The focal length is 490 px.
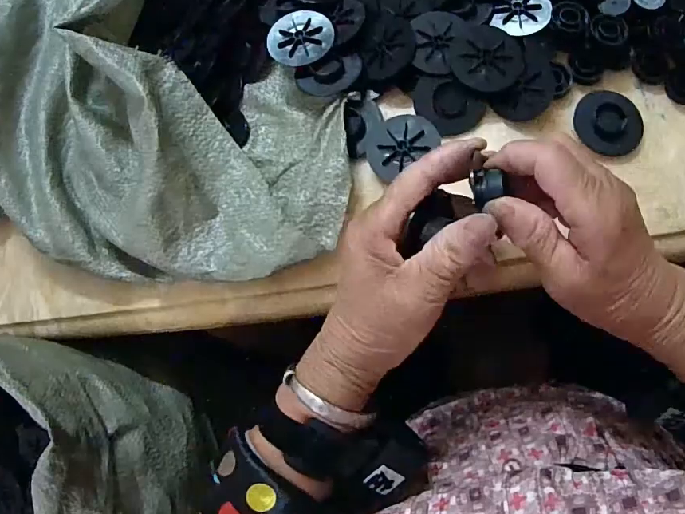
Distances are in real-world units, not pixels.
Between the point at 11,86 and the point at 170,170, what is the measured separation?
0.990 ft

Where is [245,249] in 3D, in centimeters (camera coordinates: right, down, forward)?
(-6.8, -0.5, 34.2)

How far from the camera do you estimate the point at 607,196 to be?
0.663 feet

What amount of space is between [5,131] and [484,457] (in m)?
0.546

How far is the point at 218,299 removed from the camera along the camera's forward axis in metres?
0.368

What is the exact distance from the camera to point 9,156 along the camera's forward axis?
0.415m

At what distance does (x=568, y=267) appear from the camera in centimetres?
21.9

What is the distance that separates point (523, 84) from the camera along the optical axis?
31.2cm

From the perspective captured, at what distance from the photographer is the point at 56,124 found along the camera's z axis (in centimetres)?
41.9

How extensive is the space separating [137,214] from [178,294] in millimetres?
73

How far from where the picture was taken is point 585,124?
0.300m

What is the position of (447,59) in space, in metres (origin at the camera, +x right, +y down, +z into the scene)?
(0.072, -0.140, 0.323)

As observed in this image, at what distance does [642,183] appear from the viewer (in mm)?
291

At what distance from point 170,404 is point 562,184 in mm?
392

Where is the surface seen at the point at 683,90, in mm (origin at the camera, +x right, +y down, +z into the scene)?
(249, -125, 284)

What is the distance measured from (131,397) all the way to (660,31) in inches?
21.20

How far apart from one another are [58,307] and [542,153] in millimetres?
442

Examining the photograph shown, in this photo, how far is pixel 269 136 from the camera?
1.237 ft

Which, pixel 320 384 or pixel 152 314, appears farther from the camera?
pixel 152 314
